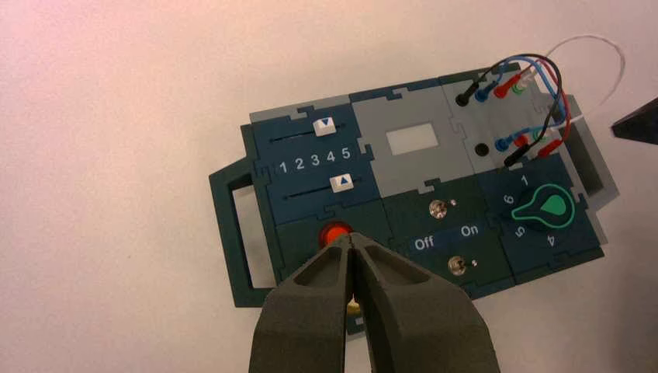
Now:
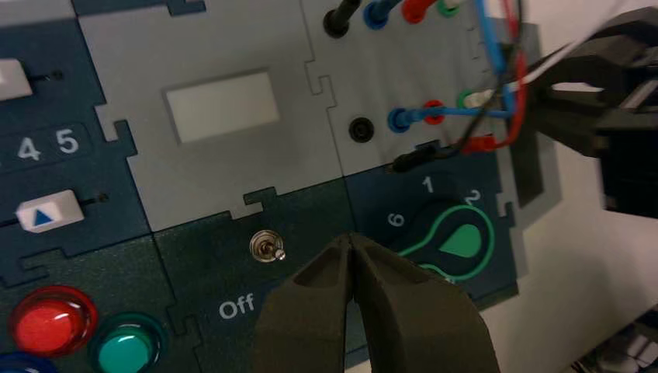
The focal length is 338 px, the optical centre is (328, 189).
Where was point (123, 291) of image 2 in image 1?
[368, 227]
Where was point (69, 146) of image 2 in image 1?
[346, 155]
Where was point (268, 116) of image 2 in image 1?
[433, 143]
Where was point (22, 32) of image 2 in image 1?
[331, 109]
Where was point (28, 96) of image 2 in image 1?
[333, 133]
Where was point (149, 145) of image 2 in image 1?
[379, 155]
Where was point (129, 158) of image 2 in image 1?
[371, 161]
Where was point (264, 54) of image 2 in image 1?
[429, 115]
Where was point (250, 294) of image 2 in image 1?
[431, 236]
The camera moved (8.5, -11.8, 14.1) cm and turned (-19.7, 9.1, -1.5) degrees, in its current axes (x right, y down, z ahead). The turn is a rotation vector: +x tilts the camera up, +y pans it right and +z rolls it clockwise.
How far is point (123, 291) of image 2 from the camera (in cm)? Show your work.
Same point in image 1: (368, 227)
Lens distortion: small
Without the rotation = (368, 227) rotated by (19.7, -9.1, 1.5) degrees = (314, 109)
Parallax in x = 314 - 123 = 191 px
Pixels from centre = 314 - 328 = -14 px
Depth = (focal length * move right - pixels from centre * move ahead) / parallax = (338 * 8.5 - (-14) * 14.1) / 191 = (2873 - (-197.4)) / 191 = 3070.4 / 191 = 16.1 cm
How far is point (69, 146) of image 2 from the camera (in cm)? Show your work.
Same point in image 1: (346, 155)
Lens distortion: small
Without the rotation = (346, 155) rotated by (19.7, -9.1, 1.5) degrees = (293, 27)
Parallax in x = 293 - 69 = 224 px
Pixels from centre = 293 - 328 = -35 px
Depth = (focal length * move right - pixels from centre * move ahead) / parallax = (338 * 8.5 - (-35) * 14.1) / 224 = (2873 - (-493.5)) / 224 = 3366.5 / 224 = 15.0 cm
